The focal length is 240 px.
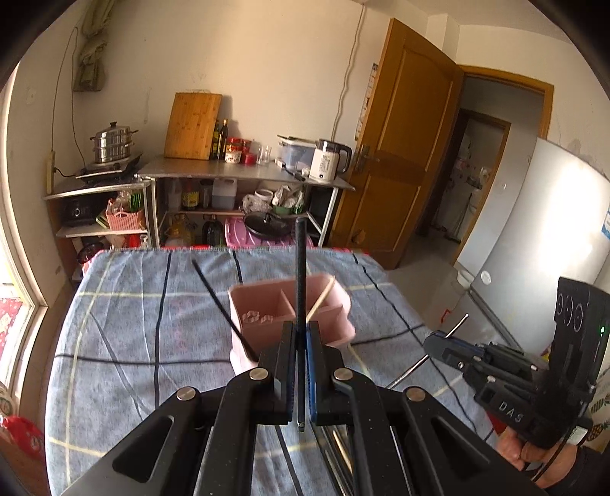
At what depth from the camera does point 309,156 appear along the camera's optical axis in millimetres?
1322

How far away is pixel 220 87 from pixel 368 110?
0.931 meters

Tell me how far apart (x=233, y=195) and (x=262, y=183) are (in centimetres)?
26.7

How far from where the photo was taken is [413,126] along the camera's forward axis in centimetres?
125.1

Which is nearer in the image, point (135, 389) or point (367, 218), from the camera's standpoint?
point (135, 389)

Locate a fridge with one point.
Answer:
[534,237]

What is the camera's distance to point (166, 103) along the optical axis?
101.8 centimetres

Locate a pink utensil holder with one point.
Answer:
[263, 305]

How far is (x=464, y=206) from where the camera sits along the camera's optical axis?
3156 mm

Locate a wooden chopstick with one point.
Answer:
(322, 299)

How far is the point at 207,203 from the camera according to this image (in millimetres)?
1420

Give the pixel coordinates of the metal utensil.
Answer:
(458,324)

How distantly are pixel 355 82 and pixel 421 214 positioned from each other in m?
1.220

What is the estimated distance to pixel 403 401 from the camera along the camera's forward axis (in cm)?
6.4

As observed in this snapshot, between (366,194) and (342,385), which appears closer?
(342,385)

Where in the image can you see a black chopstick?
[221,305]

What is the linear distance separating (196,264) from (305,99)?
141.9 cm

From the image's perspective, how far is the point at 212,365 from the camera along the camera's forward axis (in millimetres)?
316

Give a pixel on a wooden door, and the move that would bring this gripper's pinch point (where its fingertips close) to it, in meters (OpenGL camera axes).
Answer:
(400, 153), offset (0.671, 0.811, -1.231)

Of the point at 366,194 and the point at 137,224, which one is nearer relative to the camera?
the point at 137,224

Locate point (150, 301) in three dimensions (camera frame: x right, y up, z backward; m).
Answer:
(-0.292, -0.065, -0.378)

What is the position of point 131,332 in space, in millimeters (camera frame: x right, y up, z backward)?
(-291, -111, -311)

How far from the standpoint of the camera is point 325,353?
0.093m
